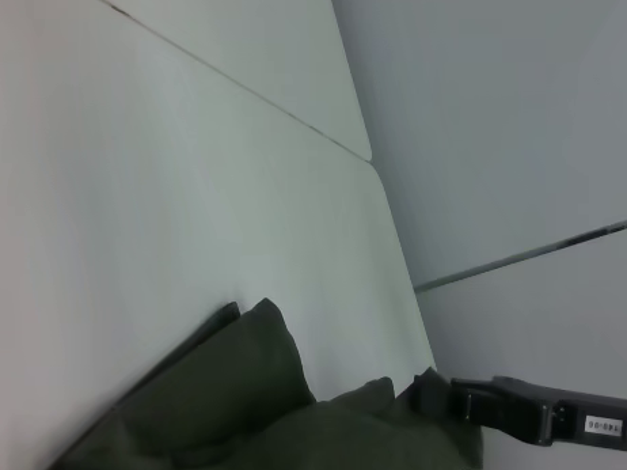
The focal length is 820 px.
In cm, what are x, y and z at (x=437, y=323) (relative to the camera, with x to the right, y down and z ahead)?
(13.3, 9.5, 89.6)

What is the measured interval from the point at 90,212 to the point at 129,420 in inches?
4.11

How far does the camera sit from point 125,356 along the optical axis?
0.388m

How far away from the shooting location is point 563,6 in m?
0.873

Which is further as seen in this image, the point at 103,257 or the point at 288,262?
the point at 288,262

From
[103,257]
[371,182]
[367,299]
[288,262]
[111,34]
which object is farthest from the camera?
[371,182]

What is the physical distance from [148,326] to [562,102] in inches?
23.37

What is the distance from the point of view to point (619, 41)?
848 millimetres

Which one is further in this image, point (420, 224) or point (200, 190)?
point (420, 224)

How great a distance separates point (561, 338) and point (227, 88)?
448 mm

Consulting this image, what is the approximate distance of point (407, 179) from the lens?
3.031ft

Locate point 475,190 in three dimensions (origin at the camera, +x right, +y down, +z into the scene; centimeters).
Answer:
(17.3, -4.7, 89.3)

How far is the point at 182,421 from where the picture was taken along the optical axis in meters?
0.388

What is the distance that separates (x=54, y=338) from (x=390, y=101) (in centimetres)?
65.5

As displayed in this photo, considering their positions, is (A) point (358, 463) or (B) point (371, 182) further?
(B) point (371, 182)

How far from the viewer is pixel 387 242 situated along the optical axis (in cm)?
85.0

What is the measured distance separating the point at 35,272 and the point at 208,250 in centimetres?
15.5

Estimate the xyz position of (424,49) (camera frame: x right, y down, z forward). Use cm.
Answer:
(12.3, -20.8, 93.1)

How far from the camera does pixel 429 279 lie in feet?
2.963

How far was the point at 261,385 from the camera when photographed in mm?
449

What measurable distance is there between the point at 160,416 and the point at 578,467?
577 millimetres

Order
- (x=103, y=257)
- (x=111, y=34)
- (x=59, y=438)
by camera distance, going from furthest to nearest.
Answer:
(x=111, y=34) > (x=103, y=257) > (x=59, y=438)

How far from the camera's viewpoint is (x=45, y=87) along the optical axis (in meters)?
0.399
